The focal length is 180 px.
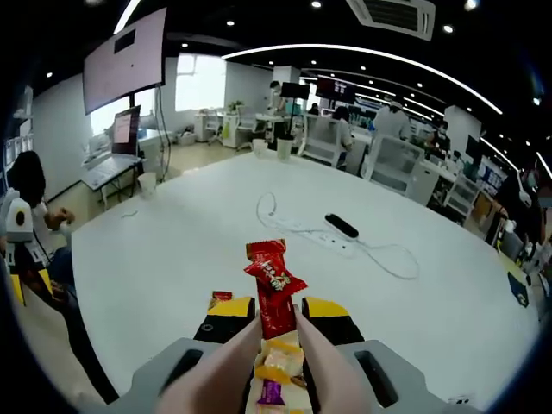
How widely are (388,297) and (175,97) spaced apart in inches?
190.89

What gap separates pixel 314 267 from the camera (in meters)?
0.34

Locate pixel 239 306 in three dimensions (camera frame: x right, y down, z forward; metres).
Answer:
(-0.021, 0.050, 0.087)

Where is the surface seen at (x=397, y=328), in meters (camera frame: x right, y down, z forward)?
(0.218, 0.213, 0.234)

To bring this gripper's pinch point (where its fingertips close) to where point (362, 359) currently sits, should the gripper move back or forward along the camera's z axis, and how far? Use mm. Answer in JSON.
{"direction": "back", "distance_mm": 81}

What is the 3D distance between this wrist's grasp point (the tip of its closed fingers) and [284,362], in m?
0.15

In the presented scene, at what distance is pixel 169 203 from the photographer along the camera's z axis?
1.495 feet

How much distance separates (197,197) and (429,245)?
70.9cm

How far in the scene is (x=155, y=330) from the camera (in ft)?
0.66

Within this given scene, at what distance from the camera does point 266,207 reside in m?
0.48

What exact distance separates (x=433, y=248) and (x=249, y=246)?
0.56 meters

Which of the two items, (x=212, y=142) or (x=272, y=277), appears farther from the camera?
(x=212, y=142)

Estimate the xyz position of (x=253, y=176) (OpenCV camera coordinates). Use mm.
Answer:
(-88, -125, 608)

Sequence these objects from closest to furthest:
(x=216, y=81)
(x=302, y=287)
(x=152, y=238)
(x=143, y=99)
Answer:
(x=302, y=287), (x=152, y=238), (x=143, y=99), (x=216, y=81)

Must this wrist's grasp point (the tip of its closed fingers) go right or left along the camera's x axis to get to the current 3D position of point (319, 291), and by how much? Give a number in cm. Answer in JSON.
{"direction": "right", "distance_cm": 6.2}

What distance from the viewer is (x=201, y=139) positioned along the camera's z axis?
139.40 inches

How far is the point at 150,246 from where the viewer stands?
333mm

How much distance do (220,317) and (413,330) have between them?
369 millimetres

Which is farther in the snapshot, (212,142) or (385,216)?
(212,142)

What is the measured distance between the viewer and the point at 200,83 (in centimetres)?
340.5

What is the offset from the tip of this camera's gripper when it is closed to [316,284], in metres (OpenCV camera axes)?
(0.057, 0.076, 0.187)

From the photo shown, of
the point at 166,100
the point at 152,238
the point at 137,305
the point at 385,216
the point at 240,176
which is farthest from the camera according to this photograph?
the point at 166,100

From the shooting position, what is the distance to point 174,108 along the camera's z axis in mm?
3282

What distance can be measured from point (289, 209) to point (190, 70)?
188.20 inches

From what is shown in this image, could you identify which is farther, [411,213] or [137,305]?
[411,213]

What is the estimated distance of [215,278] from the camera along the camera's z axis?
303 mm

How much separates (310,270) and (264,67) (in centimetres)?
599.9
